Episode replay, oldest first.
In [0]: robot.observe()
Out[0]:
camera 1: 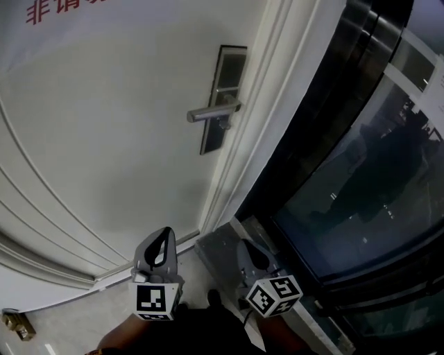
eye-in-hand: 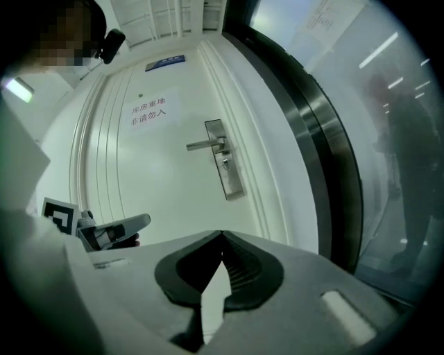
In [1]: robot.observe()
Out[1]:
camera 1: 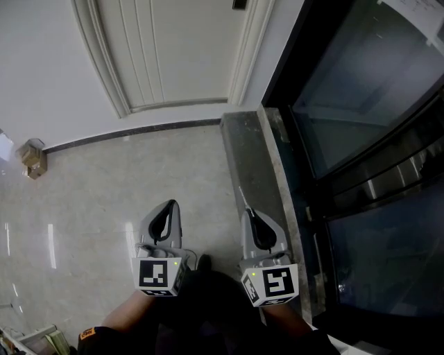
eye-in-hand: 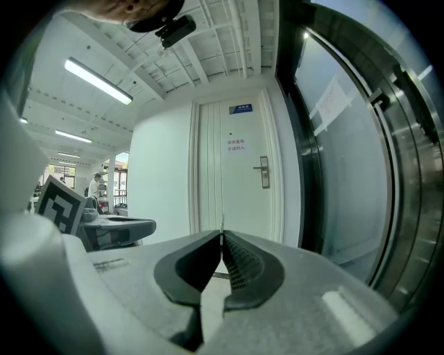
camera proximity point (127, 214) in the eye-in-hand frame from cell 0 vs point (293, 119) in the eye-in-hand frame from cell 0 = point (127, 214) in the eye-in-hand frame from cell 0
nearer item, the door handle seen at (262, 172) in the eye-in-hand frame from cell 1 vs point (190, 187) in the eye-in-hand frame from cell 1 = door handle seen at (262, 172) in the eye-in-hand frame from cell 1
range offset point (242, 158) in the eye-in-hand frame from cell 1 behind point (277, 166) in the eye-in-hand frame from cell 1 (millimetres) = 141
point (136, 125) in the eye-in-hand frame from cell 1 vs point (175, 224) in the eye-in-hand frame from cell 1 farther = point (136, 125) in the eye-in-hand frame from cell 1
